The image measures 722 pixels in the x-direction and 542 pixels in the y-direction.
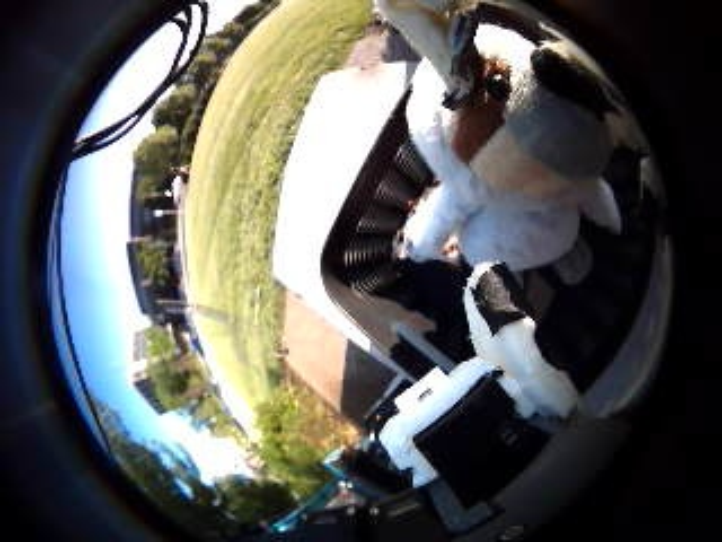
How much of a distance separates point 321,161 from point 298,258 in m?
0.231

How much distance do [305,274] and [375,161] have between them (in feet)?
1.094

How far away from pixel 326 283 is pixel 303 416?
6.956 ft

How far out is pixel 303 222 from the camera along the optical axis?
37.7 centimetres

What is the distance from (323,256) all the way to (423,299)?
6.48 inches

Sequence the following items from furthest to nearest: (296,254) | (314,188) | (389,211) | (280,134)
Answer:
(280,134) > (296,254) > (314,188) > (389,211)

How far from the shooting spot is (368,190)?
150 mm

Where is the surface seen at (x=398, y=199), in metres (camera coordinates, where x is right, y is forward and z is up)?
(0.046, 0.195, 0.080)

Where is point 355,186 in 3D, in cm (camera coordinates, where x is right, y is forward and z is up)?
(-0.4, 13.5, 6.7)

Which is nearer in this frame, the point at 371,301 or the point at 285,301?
the point at 371,301

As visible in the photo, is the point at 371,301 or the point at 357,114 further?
the point at 357,114

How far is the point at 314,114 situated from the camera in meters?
0.307

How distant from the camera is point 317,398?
1.590 m

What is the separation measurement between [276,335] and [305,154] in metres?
1.833

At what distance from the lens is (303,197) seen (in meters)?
0.363

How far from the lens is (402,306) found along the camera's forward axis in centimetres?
21.1

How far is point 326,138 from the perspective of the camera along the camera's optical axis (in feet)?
0.993

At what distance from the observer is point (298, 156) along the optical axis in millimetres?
351

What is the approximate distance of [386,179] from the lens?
156 millimetres

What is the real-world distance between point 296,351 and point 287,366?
0.476 metres

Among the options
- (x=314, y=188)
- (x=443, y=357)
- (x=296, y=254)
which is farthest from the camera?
(x=296, y=254)

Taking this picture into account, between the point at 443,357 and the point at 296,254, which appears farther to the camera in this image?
the point at 296,254

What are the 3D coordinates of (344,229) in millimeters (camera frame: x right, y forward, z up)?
(-15, 161, 36)
